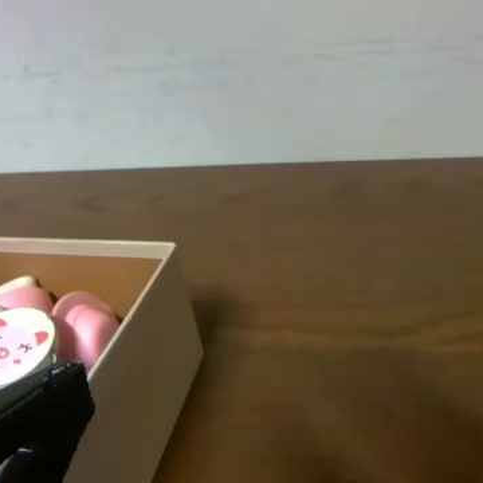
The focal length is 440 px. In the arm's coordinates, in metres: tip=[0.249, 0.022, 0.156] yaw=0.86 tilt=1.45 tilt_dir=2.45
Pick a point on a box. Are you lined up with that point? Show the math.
Box: pixel (148, 369)
Spot straight below the gripper: below the picture
Offset right in the picture ≈ -0.090 m
Offset up in the picture ≈ 0.101 m
Picture right, in the arm's axes = (cos(yaw), sin(yaw)) = (cos(0.86), sin(0.86)) = (0.652, 0.758)
Picture up, in the arm's axes = (-sin(yaw), cos(yaw)) = (-0.758, 0.652)
Move = offset right × picture right + offset up × picture up = -0.090 × (0.652, 0.758) + 0.101 × (-0.758, 0.652) = (-0.135, -0.002) m
Target = tip + move = (0.249, 0.022) + (-0.135, -0.002) = (0.114, 0.020) m
Distance to move = √((-0.135)² + (-0.002)²) = 0.135 m
Lined up (within 0.02 m)? 0.135 ≥ 0.02, so no
